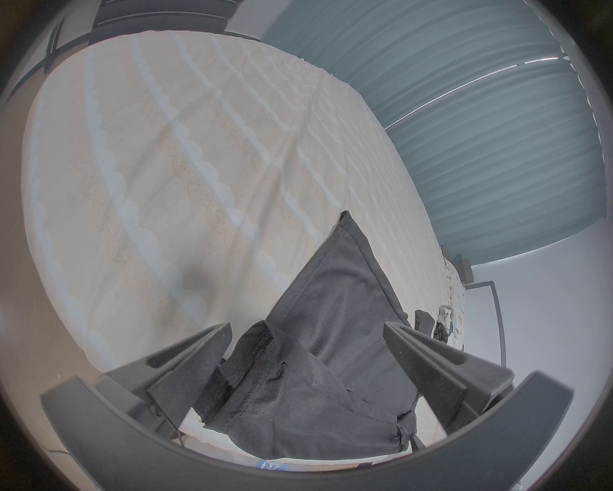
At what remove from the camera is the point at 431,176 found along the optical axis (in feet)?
3.878

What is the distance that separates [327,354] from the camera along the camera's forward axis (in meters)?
0.160

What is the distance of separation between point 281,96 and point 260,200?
0.263 metres

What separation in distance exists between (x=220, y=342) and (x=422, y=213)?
1.158 m

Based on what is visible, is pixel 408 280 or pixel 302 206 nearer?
pixel 302 206

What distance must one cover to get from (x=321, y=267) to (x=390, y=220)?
1.044 ft

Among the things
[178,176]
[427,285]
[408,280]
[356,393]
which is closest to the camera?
[178,176]

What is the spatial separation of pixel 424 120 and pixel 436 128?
0.119m

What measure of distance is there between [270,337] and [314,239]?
0.402 feet

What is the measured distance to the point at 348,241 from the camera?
0.764 feet

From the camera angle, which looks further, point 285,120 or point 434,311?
point 434,311

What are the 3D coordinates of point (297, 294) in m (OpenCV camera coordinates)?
(-0.009, 0.050, 0.165)

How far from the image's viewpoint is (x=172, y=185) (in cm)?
11.0

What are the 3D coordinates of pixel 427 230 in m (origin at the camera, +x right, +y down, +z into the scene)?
(0.737, -0.090, 0.865)

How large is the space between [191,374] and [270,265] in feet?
0.376

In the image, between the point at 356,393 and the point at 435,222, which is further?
the point at 435,222

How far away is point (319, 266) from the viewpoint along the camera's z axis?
0.629ft

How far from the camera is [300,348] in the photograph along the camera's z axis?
5.60 inches

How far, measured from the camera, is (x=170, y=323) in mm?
90

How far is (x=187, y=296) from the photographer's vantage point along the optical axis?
0.336 feet

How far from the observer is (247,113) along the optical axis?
0.182m

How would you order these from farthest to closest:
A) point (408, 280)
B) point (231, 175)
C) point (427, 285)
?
point (427, 285) → point (408, 280) → point (231, 175)

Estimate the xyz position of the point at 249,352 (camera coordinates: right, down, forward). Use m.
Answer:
(-0.046, 0.086, 0.115)
